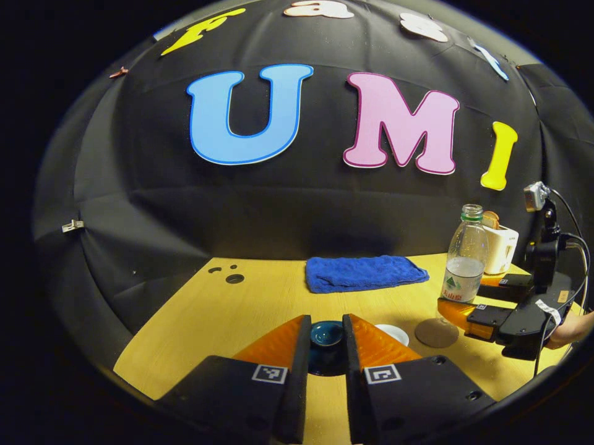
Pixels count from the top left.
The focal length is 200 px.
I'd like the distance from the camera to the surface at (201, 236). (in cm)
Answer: 59.4 cm.
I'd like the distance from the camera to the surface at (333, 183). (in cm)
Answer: 50.4 cm.
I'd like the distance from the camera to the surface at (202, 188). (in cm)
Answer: 51.0 cm.
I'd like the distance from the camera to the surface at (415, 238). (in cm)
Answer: 57.0 cm.
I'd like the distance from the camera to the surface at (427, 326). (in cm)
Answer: 29.0 cm.
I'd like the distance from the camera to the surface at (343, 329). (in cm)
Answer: 11.2 cm.
